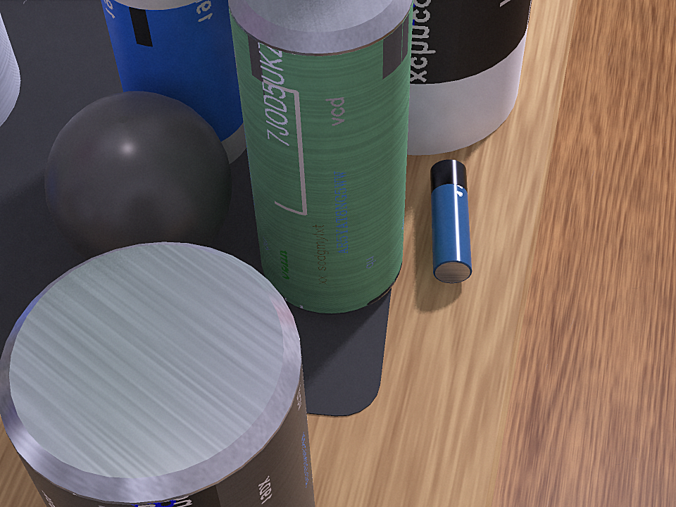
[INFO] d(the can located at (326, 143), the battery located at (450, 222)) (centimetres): 9.8
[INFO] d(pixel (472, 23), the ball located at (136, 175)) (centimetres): 13.3
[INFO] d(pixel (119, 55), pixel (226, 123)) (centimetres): 5.0
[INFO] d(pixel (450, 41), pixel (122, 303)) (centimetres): 18.2
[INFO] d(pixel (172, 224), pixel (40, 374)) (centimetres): 11.9
